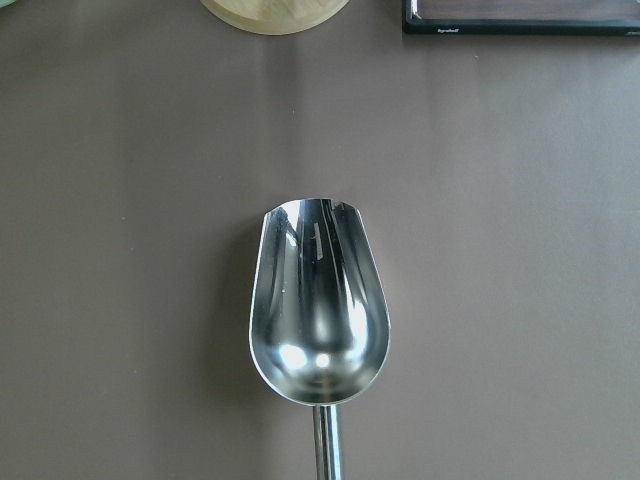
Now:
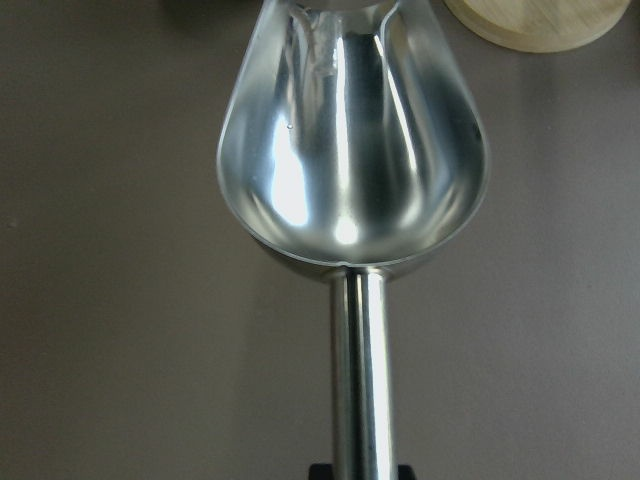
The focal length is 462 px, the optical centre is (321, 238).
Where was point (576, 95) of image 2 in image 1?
[314, 76]
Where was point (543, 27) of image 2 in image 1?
[280, 10]
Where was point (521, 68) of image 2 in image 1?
[265, 53]
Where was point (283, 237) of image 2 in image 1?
moved
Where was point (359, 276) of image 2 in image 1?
moved
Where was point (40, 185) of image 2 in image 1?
out of view
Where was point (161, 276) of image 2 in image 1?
out of view
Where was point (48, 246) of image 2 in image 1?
out of view
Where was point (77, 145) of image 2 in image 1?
out of view
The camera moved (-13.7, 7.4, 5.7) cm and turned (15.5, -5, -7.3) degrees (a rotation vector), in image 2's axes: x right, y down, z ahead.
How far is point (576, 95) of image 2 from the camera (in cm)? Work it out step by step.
In image 1: (314, 76)
Lens distortion: small
Without the rotation = (314, 76) rotated by (-15.5, 5, 7.3) degrees = (366, 209)
Disparity in x = 366 - 576 = -210 px
Pixels from centre = 366 - 321 = 45 px
Depth = (focal length × move right - pixels from centre × move ahead) / disparity = (462 × (-13.7) - 45 × 5.7) / (-210) = (-6329.4 - 256.5) / (-210) = -6585.9 / (-210) = 31.4 cm
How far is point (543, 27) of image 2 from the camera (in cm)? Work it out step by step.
In image 1: (280, 10)
Lens distortion: small
Without the rotation = (280, 10) rotated by (-15.5, 5, 7.3) degrees = (342, 150)
Disparity in x = 342 - 543 = -201 px
Pixels from centre = 342 - 321 = 21 px
Depth = (focal length × move right - pixels from centre × move ahead) / disparity = (462 × (-13.7) - 21 × 5.7) / (-201) = (-6329.4 - 119.7) / (-201) = -6449.1 / (-201) = 32.1 cm
